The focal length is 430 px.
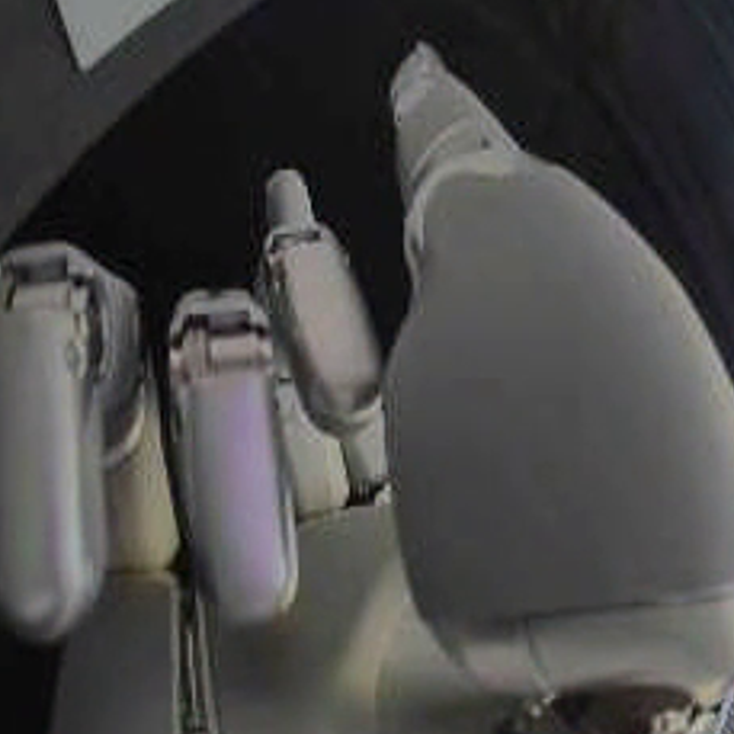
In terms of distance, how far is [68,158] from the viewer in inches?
9.16

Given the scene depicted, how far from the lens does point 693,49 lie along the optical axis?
95.7 centimetres

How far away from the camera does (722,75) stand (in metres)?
1.012

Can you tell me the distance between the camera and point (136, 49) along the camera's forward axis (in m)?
0.218

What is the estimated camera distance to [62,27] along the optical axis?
0.156 meters

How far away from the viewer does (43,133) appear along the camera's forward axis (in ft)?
0.647

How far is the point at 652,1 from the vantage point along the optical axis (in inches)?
35.44
